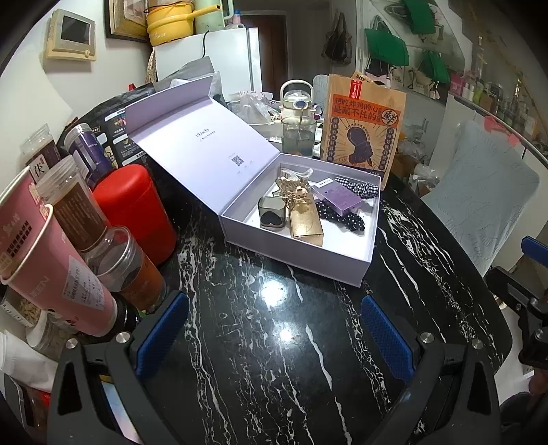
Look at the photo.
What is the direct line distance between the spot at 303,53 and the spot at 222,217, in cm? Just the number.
335.6

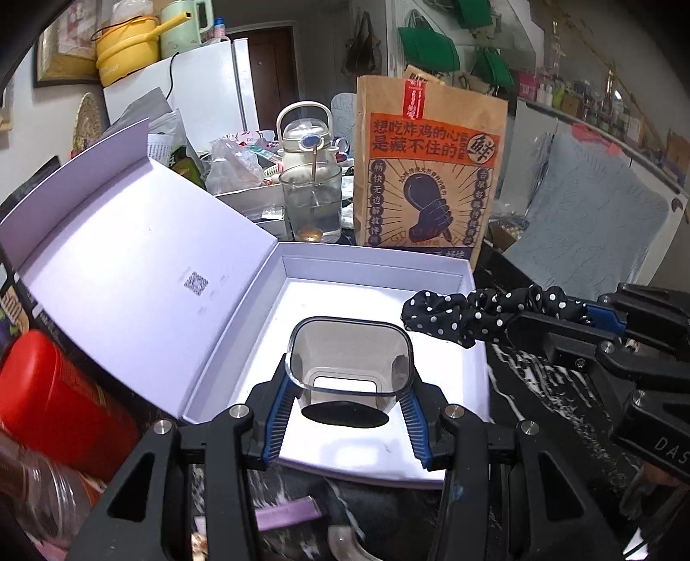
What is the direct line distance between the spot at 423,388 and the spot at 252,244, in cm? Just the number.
25.5

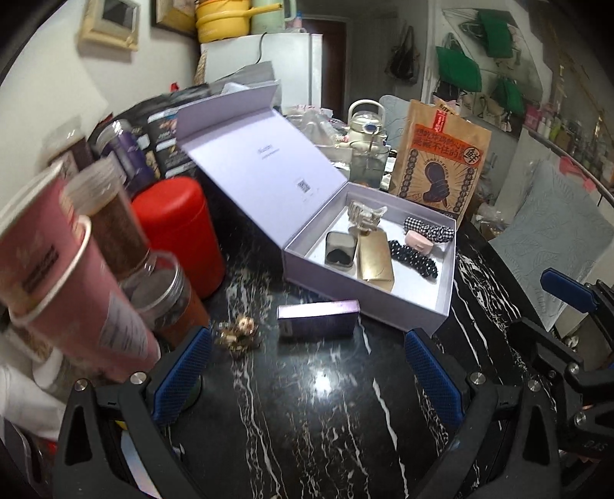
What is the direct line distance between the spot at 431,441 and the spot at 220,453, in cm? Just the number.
23.1

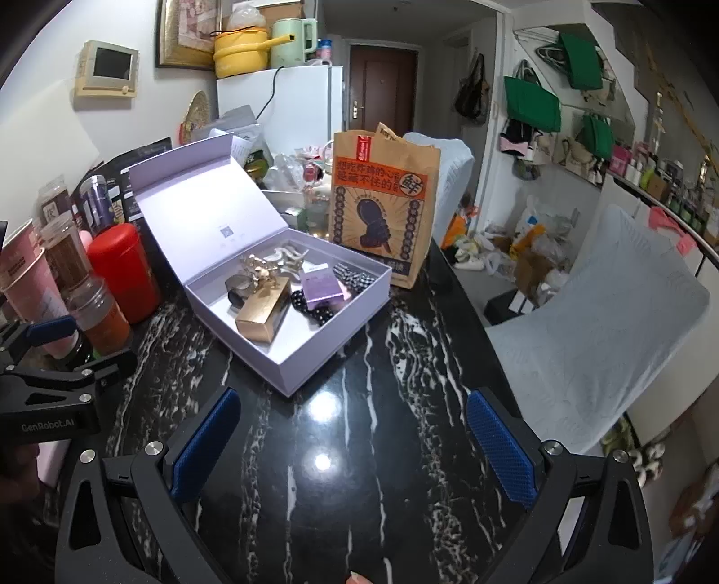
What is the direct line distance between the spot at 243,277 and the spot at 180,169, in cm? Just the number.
26.8

